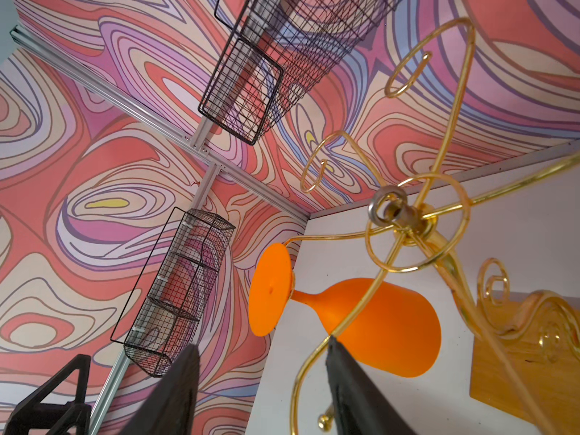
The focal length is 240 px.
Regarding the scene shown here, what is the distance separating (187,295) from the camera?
67.3 cm

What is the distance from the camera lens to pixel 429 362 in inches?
9.43

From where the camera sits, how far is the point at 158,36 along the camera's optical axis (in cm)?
47.2

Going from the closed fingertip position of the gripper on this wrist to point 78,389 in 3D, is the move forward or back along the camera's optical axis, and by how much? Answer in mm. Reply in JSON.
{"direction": "forward", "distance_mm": 162}

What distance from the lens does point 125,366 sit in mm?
562

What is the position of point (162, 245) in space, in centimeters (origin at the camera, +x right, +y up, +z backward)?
(-37.0, -7.6, -66.3)

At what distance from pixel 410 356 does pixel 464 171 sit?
0.43 meters

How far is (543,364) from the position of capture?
1.020 feet

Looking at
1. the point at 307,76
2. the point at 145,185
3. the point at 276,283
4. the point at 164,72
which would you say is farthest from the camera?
the point at 145,185

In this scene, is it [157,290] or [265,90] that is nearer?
[265,90]

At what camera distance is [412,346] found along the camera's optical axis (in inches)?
9.19

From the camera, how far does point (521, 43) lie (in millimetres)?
341

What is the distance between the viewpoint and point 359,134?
0.54 m

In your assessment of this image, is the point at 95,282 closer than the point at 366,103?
No

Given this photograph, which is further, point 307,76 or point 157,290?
point 157,290

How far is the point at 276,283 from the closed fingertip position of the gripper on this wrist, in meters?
0.12

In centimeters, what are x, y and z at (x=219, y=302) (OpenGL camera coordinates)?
(-22.3, -24.5, -73.2)

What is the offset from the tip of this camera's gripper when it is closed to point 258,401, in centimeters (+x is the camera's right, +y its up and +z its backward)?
(-8.0, -43.2, -58.6)

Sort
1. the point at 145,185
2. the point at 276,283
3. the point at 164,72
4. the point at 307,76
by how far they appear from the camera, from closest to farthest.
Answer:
the point at 276,283, the point at 307,76, the point at 164,72, the point at 145,185

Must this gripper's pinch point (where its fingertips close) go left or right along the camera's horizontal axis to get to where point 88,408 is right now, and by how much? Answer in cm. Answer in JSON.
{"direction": "left", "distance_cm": 18.5}

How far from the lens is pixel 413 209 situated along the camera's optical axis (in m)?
0.14

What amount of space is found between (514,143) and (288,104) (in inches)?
15.31

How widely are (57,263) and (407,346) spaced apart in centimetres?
73.3

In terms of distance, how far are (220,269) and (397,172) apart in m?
0.55

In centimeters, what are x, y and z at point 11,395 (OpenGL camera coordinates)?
(-60.6, -36.2, -45.7)

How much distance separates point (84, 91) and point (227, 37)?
478mm

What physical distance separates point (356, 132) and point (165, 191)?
0.54 m
